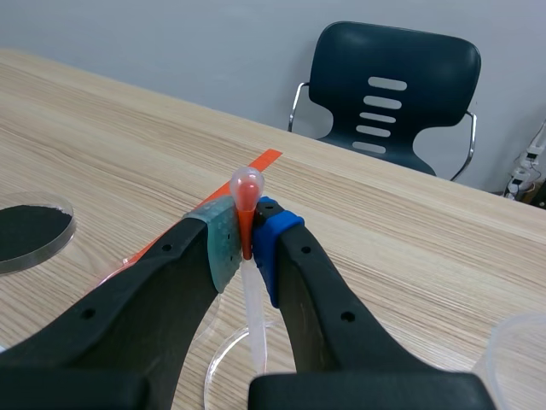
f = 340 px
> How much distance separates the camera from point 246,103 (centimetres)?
106.5
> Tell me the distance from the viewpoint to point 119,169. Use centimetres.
36.2
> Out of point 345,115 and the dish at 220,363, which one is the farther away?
point 345,115
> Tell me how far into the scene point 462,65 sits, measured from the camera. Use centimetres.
83.1
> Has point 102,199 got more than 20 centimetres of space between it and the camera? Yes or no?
Yes
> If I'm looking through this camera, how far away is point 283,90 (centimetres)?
104.2
